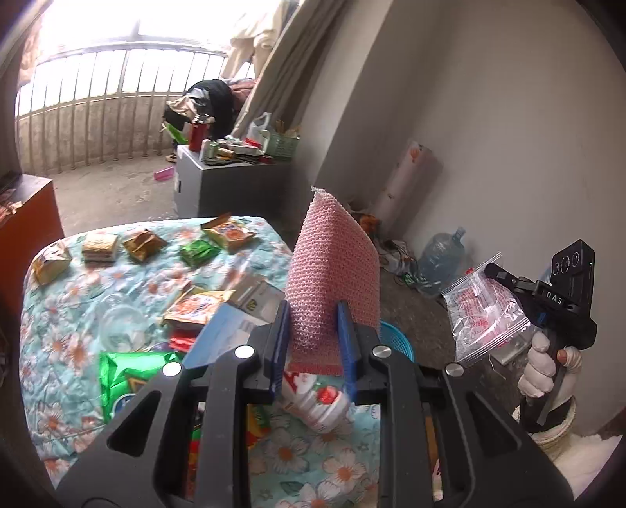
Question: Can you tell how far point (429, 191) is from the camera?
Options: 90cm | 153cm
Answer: 153cm

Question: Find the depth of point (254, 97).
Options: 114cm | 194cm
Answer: 114cm

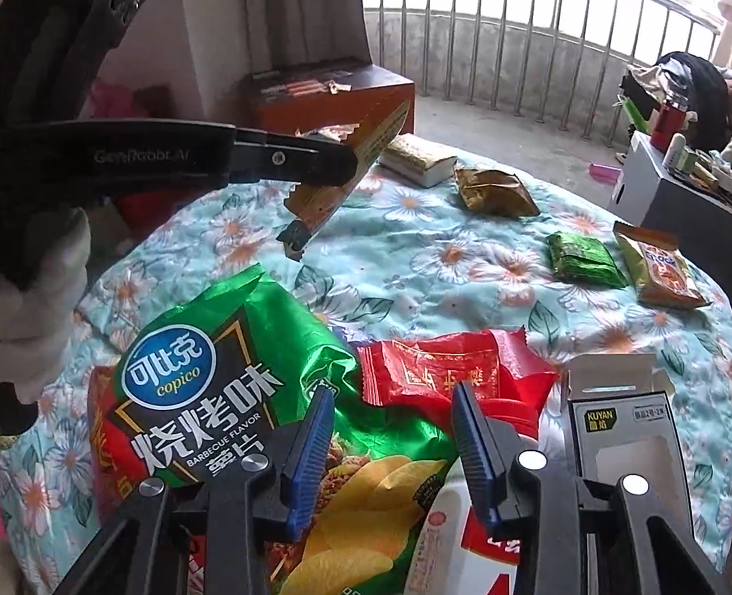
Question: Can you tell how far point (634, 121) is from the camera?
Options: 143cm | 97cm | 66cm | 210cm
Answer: 97cm

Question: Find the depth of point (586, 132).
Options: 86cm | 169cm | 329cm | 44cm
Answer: 169cm

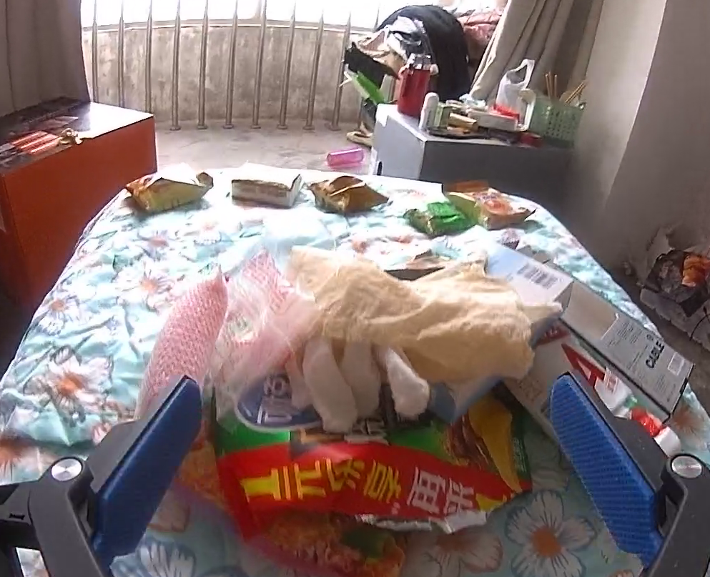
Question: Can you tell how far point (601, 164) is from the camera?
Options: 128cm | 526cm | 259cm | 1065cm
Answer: 128cm

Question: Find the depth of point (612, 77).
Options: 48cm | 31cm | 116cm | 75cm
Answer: 116cm

